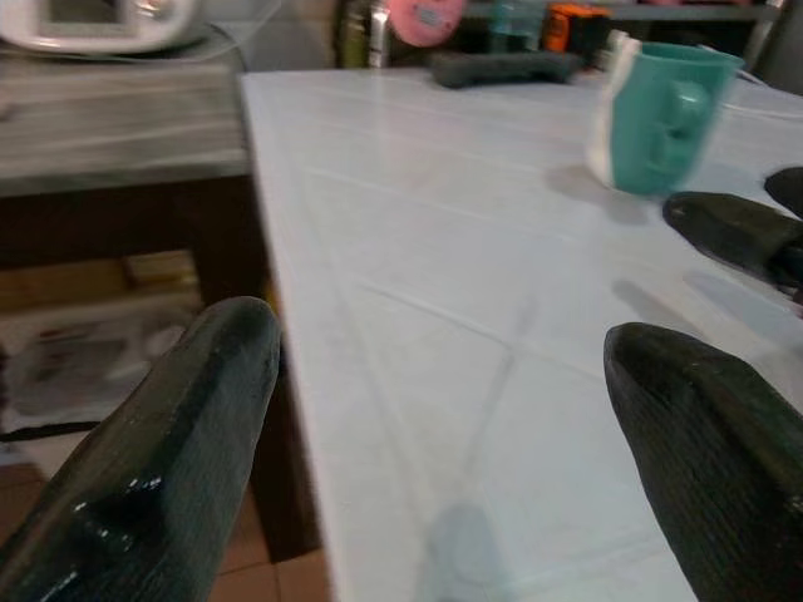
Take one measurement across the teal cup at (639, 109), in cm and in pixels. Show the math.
Physical span ≈ 7.8 cm
Opposite edges: (601, 95), (708, 134)
Span in the image = √((708 - 601)² + (134 - 95)²) = 114 px
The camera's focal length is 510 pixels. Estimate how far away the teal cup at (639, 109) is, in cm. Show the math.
Depth = focal length · physical span / span in the image = 510 · 7.8 / 114 = 34.9 cm
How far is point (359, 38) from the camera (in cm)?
77.8
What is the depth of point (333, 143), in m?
0.462
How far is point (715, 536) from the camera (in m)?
0.067
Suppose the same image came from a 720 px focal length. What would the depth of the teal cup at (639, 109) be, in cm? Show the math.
Depth = focal length · physical span / span in the image = 720 · 7.8 / 114 = 49.3 cm
